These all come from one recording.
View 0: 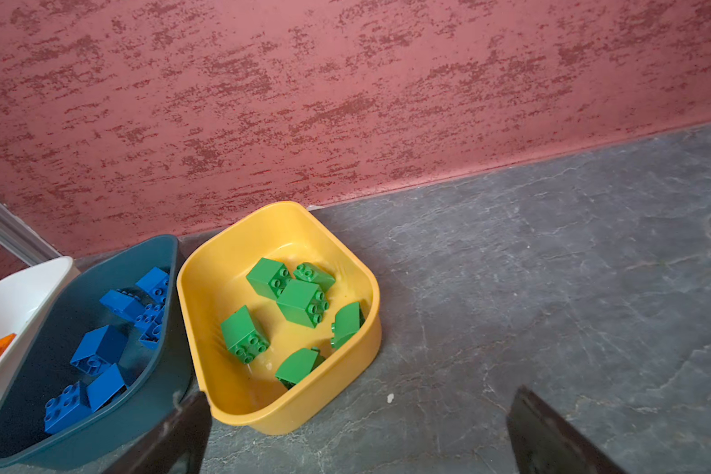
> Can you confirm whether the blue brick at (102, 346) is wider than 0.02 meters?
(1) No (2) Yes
2
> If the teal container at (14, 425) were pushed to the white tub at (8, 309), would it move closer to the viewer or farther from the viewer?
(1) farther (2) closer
1
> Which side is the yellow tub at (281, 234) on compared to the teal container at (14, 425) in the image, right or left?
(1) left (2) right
2
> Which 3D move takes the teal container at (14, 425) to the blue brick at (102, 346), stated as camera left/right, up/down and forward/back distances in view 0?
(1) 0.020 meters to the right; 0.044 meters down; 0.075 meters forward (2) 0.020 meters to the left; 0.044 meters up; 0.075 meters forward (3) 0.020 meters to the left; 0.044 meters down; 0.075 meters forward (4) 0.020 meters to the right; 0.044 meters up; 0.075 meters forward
4
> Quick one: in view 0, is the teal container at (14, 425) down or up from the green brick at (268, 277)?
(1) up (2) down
2
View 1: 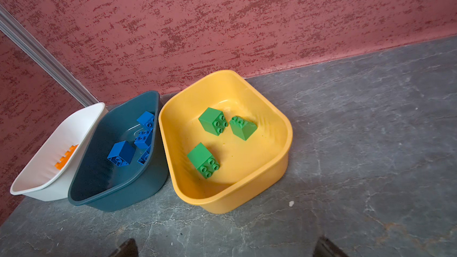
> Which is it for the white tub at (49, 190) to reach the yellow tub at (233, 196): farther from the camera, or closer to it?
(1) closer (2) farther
1
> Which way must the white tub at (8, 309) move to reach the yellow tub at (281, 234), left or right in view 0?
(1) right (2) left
1
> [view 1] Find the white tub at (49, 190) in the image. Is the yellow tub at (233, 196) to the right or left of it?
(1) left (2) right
2
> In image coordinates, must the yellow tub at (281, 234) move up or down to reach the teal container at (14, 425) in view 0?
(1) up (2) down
2
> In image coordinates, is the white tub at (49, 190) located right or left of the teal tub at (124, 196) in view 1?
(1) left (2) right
1
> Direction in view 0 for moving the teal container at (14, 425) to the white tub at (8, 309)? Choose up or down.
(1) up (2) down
1
